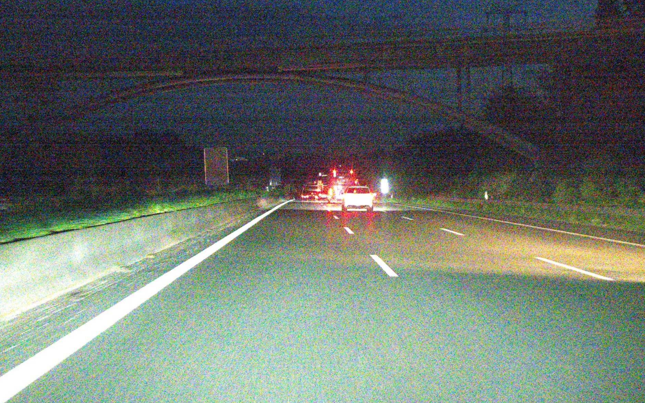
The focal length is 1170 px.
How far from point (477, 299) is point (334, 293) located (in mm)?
2035

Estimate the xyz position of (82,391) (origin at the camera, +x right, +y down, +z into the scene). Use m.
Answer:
(-1.77, 1.39, 8.66)

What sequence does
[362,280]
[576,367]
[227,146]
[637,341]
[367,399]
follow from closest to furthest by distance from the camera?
[367,399], [576,367], [637,341], [362,280], [227,146]

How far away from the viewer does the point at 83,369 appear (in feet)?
31.2

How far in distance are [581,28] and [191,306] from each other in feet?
223

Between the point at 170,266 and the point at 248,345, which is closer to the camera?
the point at 248,345

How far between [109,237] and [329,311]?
266 inches

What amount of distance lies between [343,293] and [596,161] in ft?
159

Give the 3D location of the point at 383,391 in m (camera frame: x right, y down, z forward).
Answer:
(0.45, 1.39, 8.66)

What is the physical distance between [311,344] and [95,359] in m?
2.16

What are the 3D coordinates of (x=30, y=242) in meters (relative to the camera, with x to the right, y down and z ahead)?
(-3.58, 0.50, 14.43)

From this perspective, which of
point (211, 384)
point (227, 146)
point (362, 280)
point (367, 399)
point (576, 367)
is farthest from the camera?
point (227, 146)

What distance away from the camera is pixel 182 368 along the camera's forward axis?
9.68 meters

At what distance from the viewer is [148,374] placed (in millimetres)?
9312

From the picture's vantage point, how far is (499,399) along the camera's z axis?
8.34 metres

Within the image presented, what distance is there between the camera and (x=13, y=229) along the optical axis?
49.4 ft

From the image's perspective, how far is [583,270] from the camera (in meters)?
21.4

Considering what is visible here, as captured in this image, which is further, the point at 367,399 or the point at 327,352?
the point at 327,352

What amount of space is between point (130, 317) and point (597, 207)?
40.9 meters

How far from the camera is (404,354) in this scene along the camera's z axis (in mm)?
10592

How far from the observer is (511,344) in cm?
1133

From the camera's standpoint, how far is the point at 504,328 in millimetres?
12580

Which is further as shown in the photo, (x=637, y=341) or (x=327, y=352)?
(x=637, y=341)
